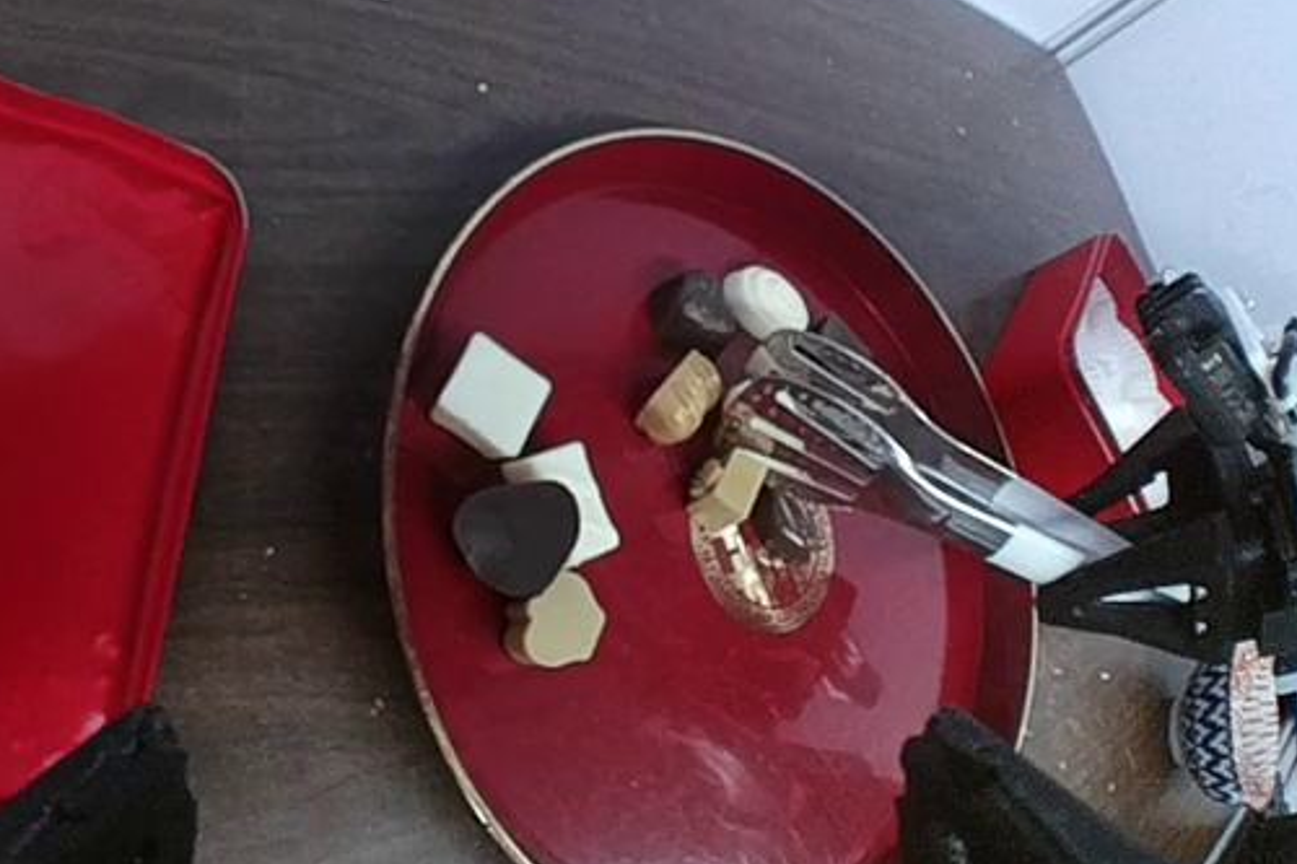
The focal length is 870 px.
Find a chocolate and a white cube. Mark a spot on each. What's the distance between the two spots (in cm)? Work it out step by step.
Chocolate: pixel (512, 530), depth: about 22.7 cm
White cube: pixel (491, 406), depth: about 24.2 cm
Gap across the image: about 3.2 cm
Depth gap = 24.2 - 22.7 = 1.5 cm
Straight-line distance = sqrt(gap across the image^2 + depth gap^2) = sqrt(3.2^2 + 1.5^2) = 3.5 cm
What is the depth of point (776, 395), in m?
0.28
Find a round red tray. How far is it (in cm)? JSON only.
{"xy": [709, 769], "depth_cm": 24.8}
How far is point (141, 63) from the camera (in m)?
0.25
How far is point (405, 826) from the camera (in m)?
0.20
